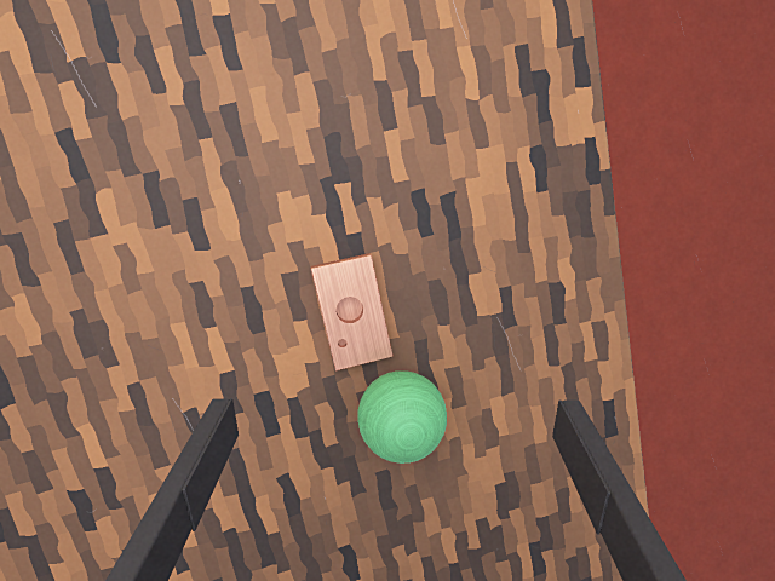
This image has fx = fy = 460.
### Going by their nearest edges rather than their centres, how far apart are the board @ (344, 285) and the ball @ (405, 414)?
1 centimeter

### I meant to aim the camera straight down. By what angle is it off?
13 deg

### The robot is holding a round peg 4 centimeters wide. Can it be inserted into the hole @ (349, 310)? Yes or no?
no

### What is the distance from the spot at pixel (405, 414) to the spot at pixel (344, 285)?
9 centimeters

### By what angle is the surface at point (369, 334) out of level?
0 deg

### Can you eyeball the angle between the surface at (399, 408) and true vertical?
54 deg

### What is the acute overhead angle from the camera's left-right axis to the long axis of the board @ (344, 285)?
78 deg

